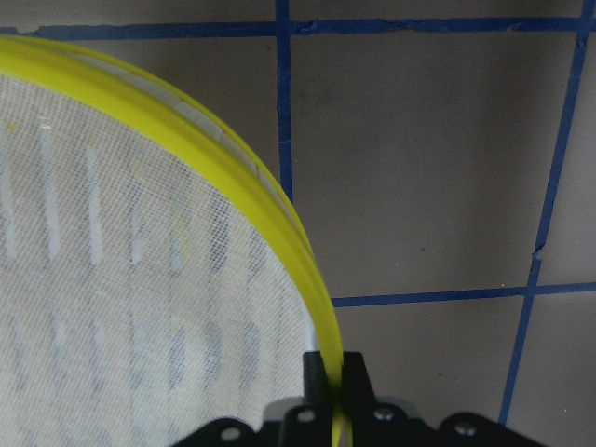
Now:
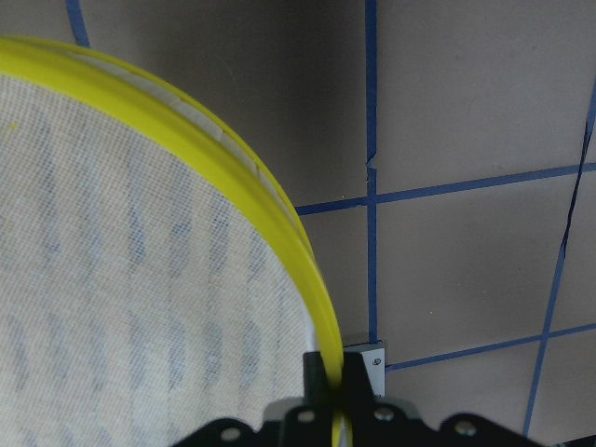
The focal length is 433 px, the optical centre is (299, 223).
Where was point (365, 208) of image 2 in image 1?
[522, 298]
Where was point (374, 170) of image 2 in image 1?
[539, 261]
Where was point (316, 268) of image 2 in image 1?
moved
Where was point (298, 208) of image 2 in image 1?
[455, 292]
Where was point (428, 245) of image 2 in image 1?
[578, 341]
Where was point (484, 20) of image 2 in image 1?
out of view
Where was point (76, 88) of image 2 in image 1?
moved
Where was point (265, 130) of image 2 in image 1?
[440, 213]
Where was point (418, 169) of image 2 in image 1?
[584, 263]
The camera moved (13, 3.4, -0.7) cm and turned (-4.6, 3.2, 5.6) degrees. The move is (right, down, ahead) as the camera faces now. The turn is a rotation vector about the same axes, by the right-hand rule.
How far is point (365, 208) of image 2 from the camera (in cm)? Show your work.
In image 1: (522, 298)
Lens distortion: small
With the camera's turn undone = (522, 298) rotated by (4.6, -3.2, -5.6) degrees = (495, 241)
Disparity in x = 495 − 365 = 130 px
Pixels from centre = 495 − 299 = 196 px
Depth = (focal length × move right − pixels from centre × move ahead) / disparity = (433 × 13 − 196 × (-0.7)) / 130 = (5629 − (-137.2)) / 130 = 5766.2 / 130 = 44.4 cm
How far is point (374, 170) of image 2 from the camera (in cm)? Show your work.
In image 1: (539, 261)
Lens distortion: small
With the camera's turn undone = (539, 261) rotated by (4.6, -3.2, -5.6) degrees = (509, 204)
Disparity in x = 509 − 374 = 135 px
Pixels from centre = 509 − 299 = 210 px
Depth = (focal length × move right − pixels from centre × move ahead) / disparity = (433 × 13 − 210 × (-0.7)) / 135 = (5629 − (-147)) / 135 = 5776 / 135 = 42.8 cm
